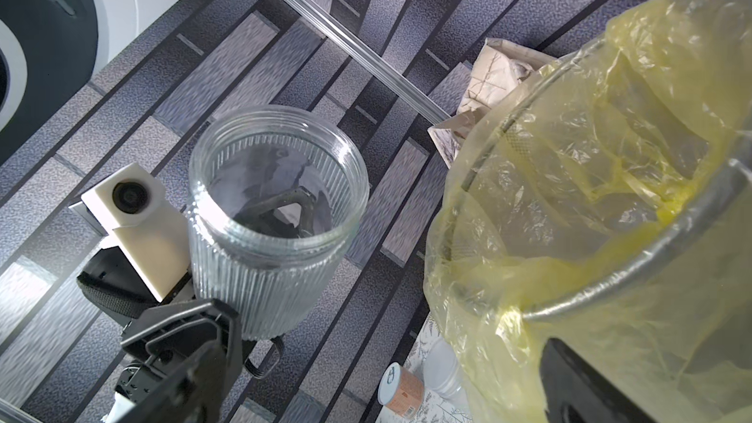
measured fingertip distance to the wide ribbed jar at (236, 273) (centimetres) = 9.8
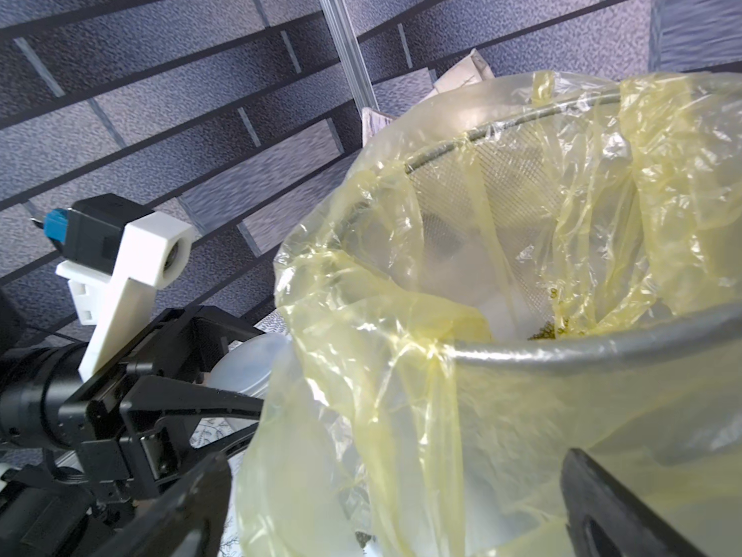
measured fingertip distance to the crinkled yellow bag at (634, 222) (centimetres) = 23.3
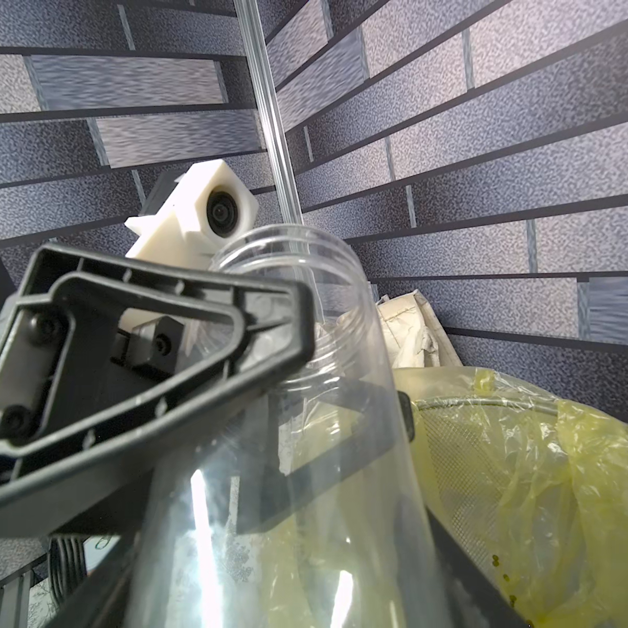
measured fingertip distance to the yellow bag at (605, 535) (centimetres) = 27.4
